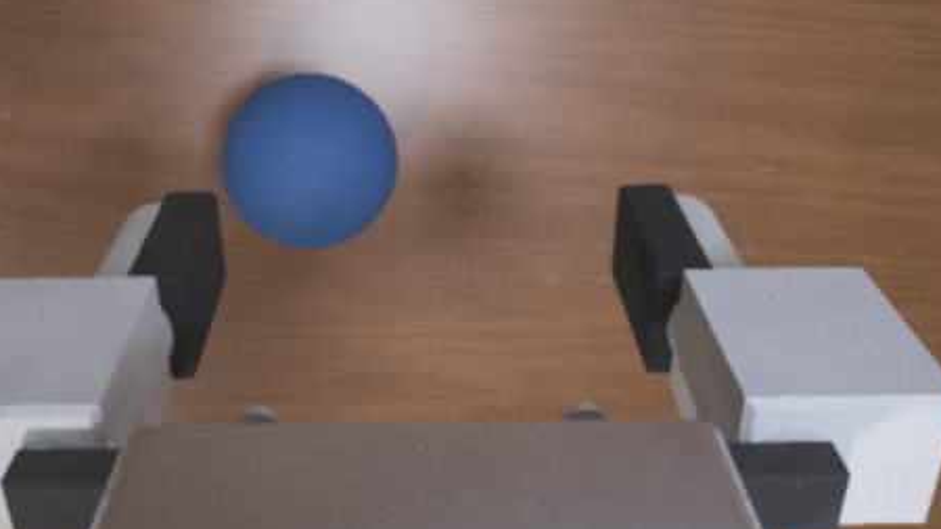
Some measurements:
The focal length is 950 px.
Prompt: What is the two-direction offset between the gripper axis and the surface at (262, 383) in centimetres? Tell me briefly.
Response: 4.1 centimeters left and 8.9 centimeters down in the gripper frame.

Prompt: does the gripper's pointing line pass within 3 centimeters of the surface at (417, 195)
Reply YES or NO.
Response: NO

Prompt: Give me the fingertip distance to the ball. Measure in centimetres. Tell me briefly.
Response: About 5.8 centimeters straight-line.

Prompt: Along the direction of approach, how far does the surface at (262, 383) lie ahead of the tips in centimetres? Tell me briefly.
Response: Around 7.0 centimeters forward.

